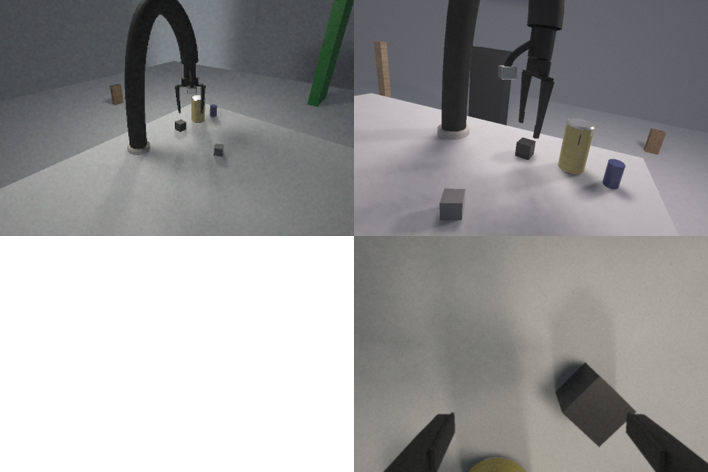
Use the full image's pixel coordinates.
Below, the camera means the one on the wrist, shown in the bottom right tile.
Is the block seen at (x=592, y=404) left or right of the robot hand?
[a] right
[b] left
a
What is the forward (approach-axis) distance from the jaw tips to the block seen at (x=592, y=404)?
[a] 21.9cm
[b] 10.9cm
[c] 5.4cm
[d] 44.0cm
c
